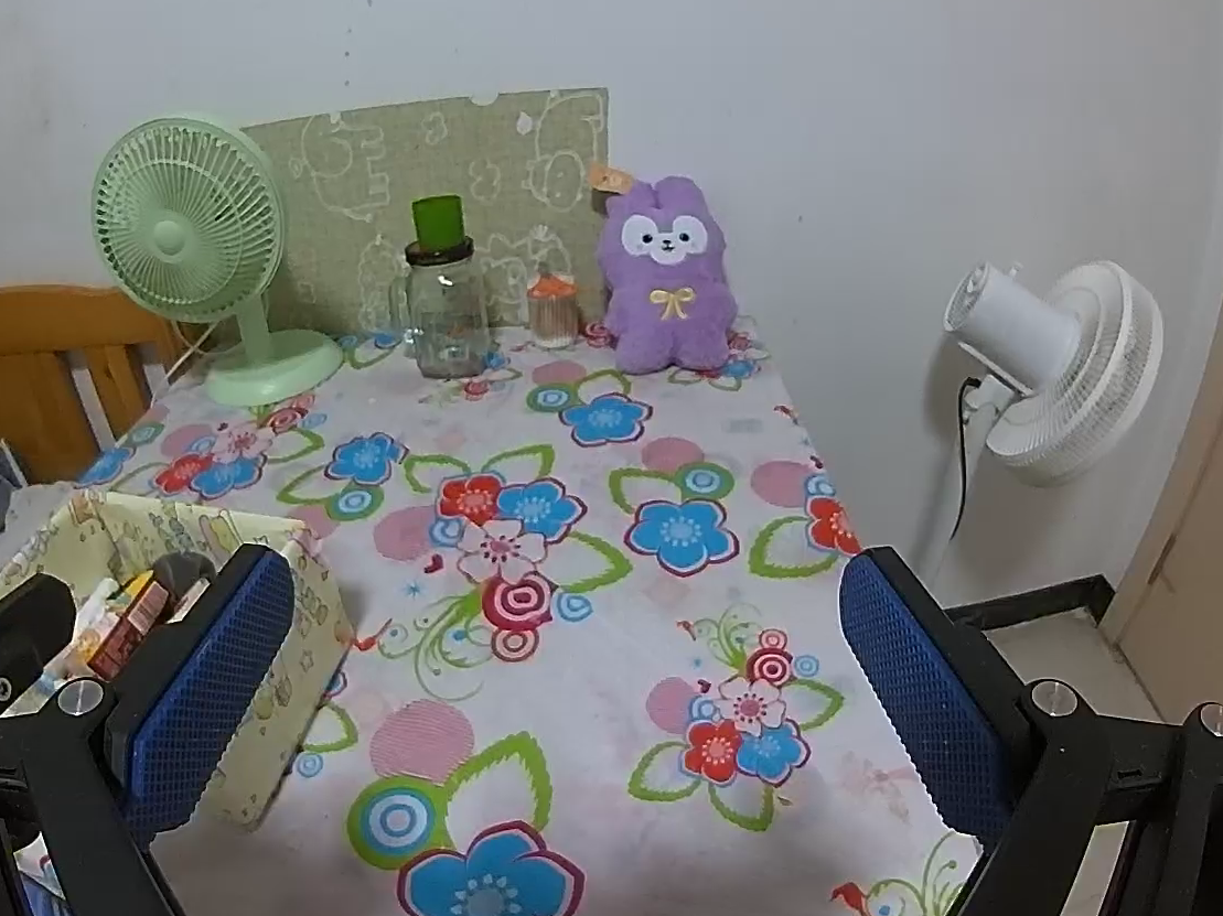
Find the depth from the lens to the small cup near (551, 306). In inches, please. 29.3 in
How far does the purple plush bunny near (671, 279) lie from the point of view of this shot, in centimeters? 68.5 cm
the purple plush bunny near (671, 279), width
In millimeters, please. 130 mm
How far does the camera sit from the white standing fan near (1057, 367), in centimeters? 62.7 cm
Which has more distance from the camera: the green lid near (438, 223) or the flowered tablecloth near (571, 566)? the green lid
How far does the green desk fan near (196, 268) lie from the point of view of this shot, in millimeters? 585 mm
